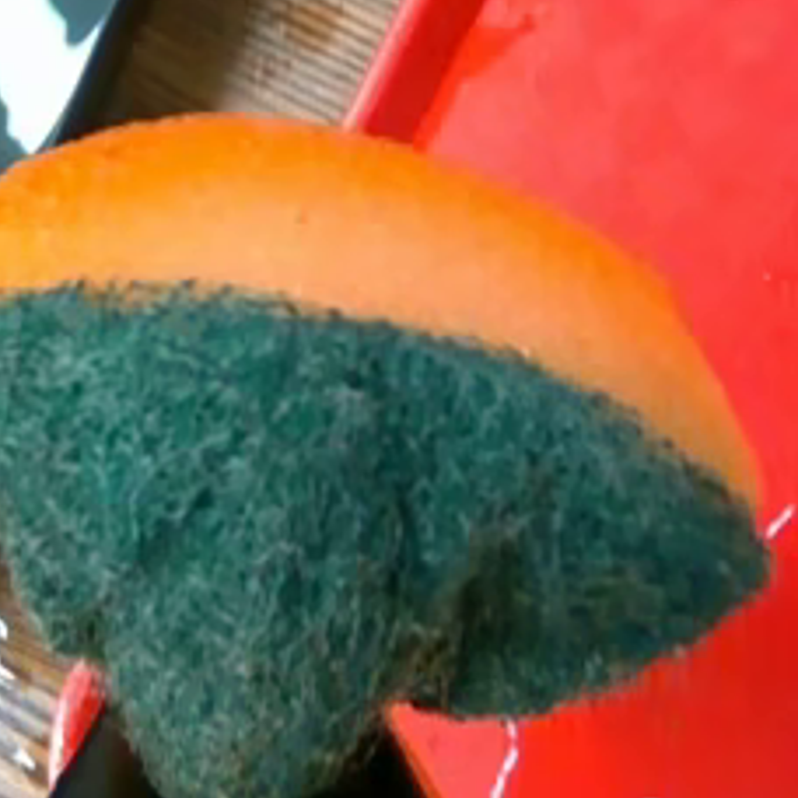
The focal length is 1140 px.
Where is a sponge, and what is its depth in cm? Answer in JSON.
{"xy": [365, 474], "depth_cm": 6.5}
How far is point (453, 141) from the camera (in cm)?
22.9
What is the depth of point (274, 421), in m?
0.064
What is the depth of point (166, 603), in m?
0.065
